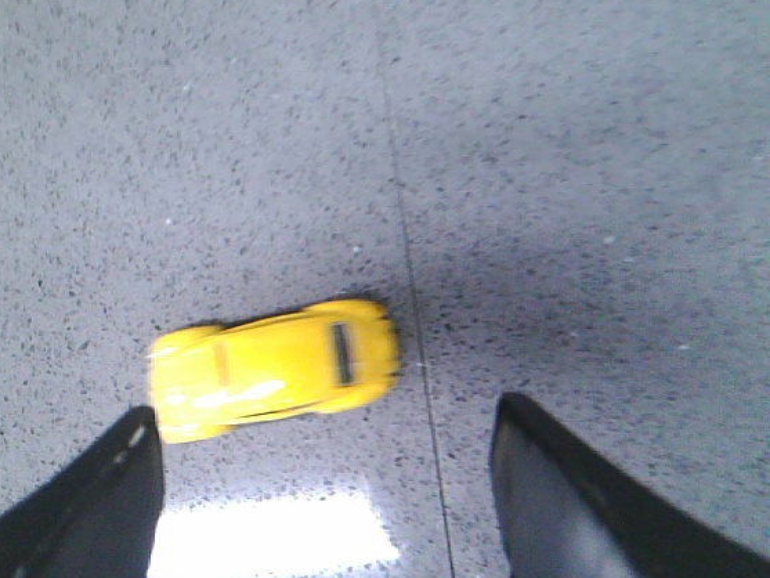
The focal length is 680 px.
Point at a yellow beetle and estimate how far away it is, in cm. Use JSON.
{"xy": [325, 357], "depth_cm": 27.6}
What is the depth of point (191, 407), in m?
0.282
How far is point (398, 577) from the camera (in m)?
0.292
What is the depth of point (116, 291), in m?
0.322
